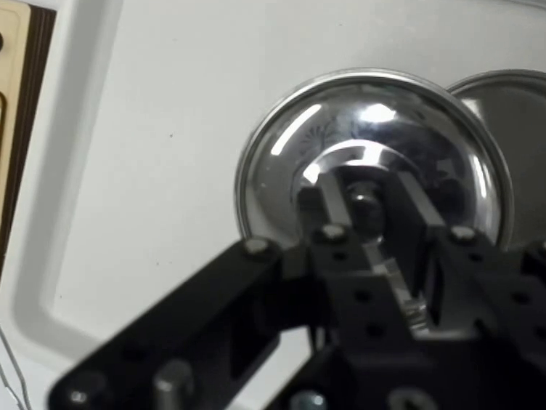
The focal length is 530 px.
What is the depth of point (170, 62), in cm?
32.4
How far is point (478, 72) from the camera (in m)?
0.274
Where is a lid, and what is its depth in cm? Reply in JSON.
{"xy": [369, 118], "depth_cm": 18.0}
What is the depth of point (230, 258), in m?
0.118
